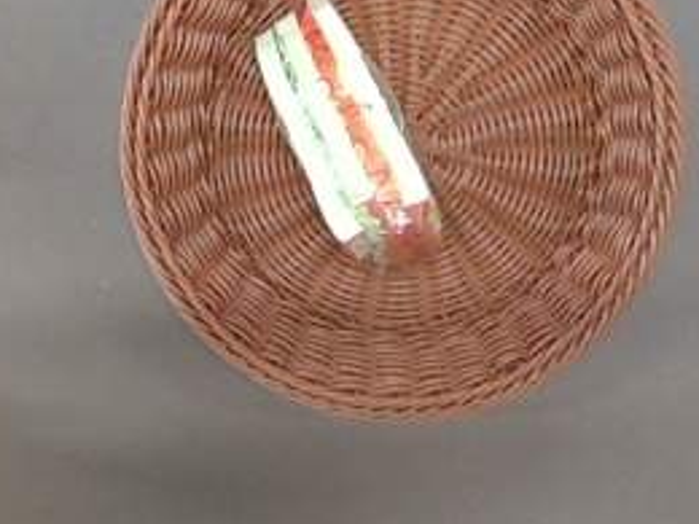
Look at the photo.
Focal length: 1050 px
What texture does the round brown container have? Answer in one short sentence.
It has a woven, wicker-like texture.
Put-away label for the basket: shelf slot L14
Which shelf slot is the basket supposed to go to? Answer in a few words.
Shelf slot L14
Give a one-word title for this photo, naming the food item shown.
Sandwich
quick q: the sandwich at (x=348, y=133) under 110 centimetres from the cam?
yes
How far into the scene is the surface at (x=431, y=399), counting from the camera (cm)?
Estimated at 57.4 centimetres.
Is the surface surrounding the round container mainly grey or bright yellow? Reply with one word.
Grey
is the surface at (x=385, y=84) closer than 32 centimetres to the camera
no
